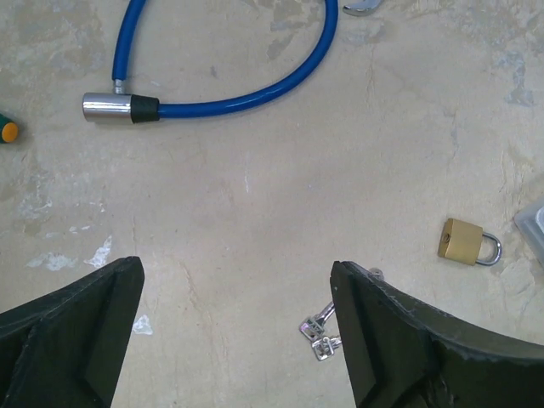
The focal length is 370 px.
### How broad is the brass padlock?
35 mm

